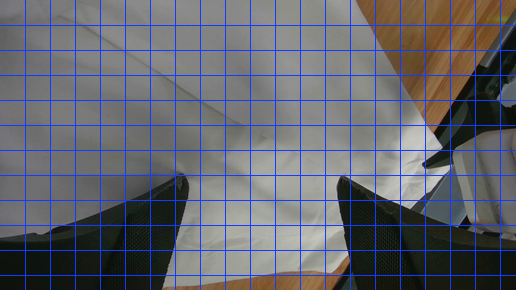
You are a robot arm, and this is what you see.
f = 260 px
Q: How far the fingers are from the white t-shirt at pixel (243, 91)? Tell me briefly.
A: About 2 inches.
